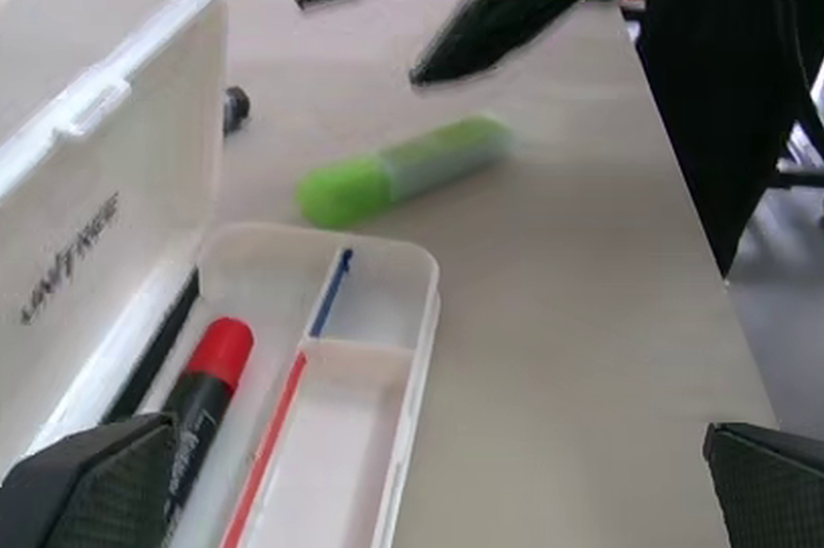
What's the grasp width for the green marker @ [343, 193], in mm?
22
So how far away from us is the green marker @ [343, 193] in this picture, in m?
0.324
